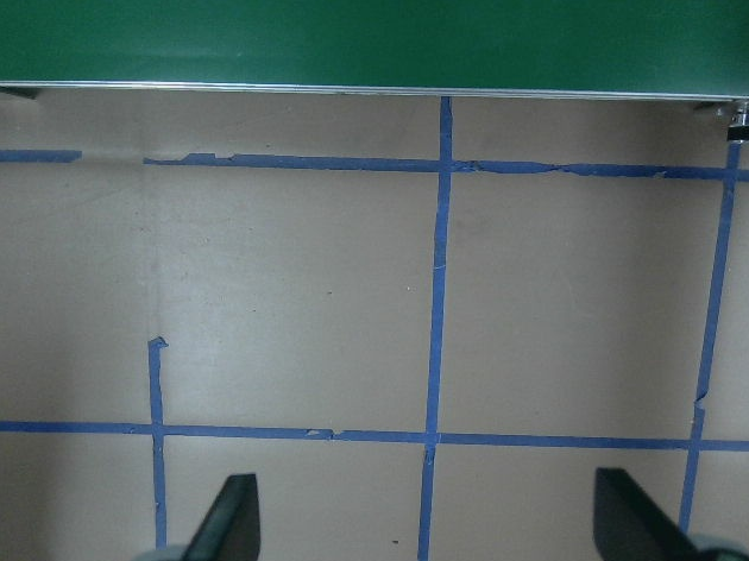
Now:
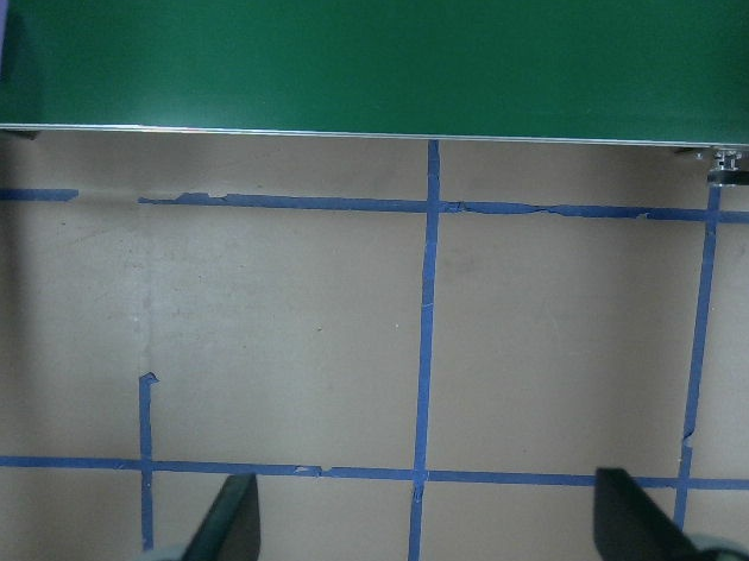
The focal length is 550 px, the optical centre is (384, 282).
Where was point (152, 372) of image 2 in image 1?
[161, 336]
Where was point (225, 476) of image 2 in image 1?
[236, 439]
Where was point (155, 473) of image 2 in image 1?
[166, 438]
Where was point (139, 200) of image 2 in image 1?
[144, 161]
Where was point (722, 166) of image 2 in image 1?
[743, 122]
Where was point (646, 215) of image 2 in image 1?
[663, 174]
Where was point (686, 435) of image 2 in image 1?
[699, 397]
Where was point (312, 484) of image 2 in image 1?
[323, 447]
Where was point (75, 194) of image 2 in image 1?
[78, 155]
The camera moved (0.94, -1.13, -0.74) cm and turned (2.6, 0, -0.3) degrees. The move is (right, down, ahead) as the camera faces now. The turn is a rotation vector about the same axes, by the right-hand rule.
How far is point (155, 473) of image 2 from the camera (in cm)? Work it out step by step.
Match in image 1: (166, 438)
Lens distortion: small
Corrected for the turn = (166, 438) rotated by (-2.6, 0, 0.3) degrees = (162, 464)
Shift in y = 464 − 473 = -9 px, too small to triangulate
Depth ≈ 49.8 cm
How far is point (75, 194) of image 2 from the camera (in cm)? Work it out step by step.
Match in image 1: (78, 155)
Lens distortion: small
Corrected for the turn = (78, 155) rotated by (-2.6, 0, 0.3) degrees = (81, 179)
Shift in y = 179 − 194 = -15 px
Pixels from centre = 179 − 282 = -103 px
Depth = (focal length × move down − pixels from centre × move ahead) / shift = (550 × (-1.13) − (-103) × (-0.74)) / (-15) = (-621.5 − 76.22) / (-15) = -697.72 / (-15) = 46.5 cm
